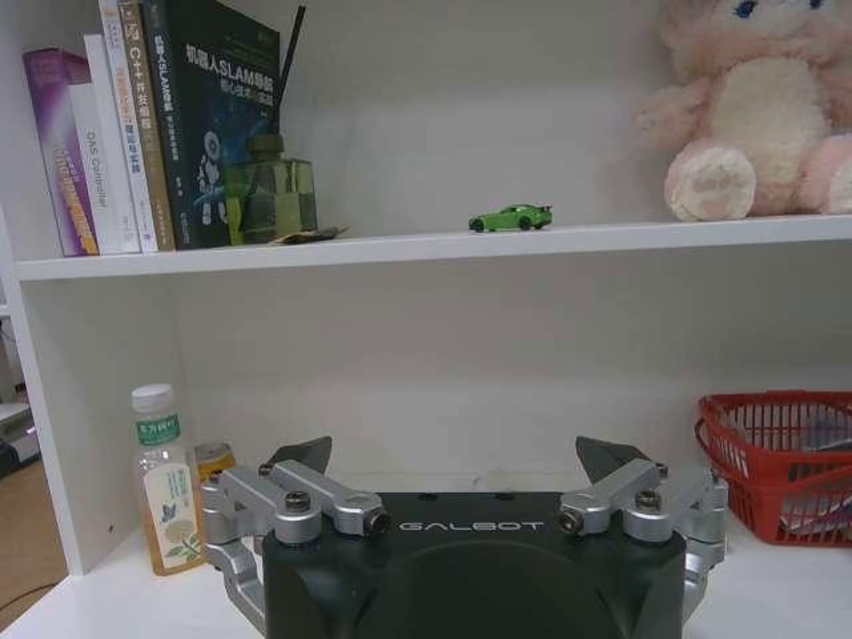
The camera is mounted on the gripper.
Give the true size of the bottle at (164, 465) along its longest axis. Give it in cm. Answer in a sentence.

The maximum extent of the bottle at (164, 465) is roughly 20.7cm.

Estimate how far the bottle at (164, 465) lies from the small green toy car at (522, 216) in the physical scene. Give it in cm. Answer in a sentence.

The distance of the small green toy car at (522, 216) from the bottle at (164, 465) is about 44.6cm.

How far do you reckon the can at (214, 458) is from the pink plush rabbit at (759, 109), in cm? Answer in a sentence.

The segment joining the can at (214, 458) and the pink plush rabbit at (759, 109) has a length of 70.8cm.

